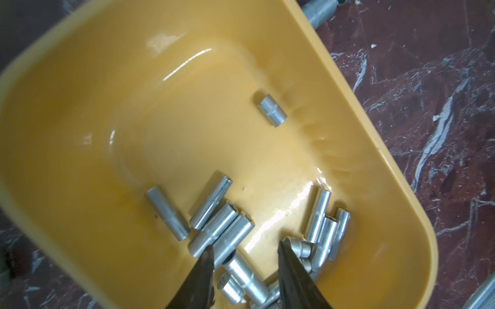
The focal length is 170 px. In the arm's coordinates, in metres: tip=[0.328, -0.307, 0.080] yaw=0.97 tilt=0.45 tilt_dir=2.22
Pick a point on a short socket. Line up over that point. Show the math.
Short socket: pixel (272, 110)
Spot straight below the gripper: (238, 216)
Error right in the image: about 0.028 m
Error up in the image: about 0.082 m
Image right, in the arm's axes = (cos(yaw), sin(yaw)) = (cos(0.97), sin(0.97)) = (0.565, 0.825)
Image up, in the arm's axes = (-sin(yaw), cos(yaw)) = (-0.825, 0.565)
Move = error right * image right + error up * image up = 0.028 * (0.565, 0.825) + 0.082 * (-0.825, 0.565) = (-0.052, 0.069) m
Target = tip + move = (0.328, -0.307) + (-0.052, 0.069) = (0.276, -0.238) m
Length of the move = sqrt((-0.052)^2 + 0.069^2) = 0.086 m
Lined up before moving (within 0.02 m)? 0.086 >= 0.02, so no
